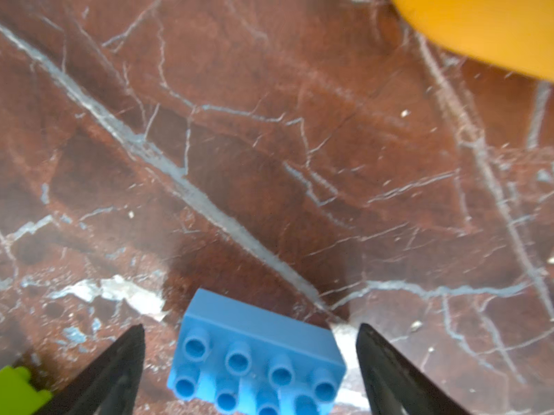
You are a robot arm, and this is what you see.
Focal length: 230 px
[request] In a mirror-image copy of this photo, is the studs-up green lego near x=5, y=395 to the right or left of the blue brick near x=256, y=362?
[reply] Right
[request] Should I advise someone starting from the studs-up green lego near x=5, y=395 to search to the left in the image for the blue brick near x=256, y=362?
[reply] No
